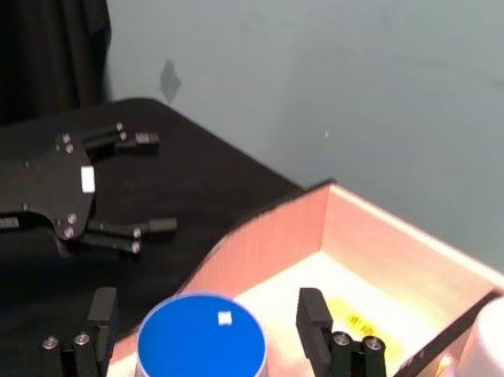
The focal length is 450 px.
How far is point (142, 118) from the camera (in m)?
0.73
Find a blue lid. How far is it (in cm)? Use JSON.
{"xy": [201, 346], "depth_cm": 18.3}
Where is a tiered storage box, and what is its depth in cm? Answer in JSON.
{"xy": [372, 230], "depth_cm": 26.9}
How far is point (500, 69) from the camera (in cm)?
32.6
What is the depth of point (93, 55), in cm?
92.9
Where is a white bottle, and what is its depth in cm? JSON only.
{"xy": [498, 367], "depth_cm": 11.8}
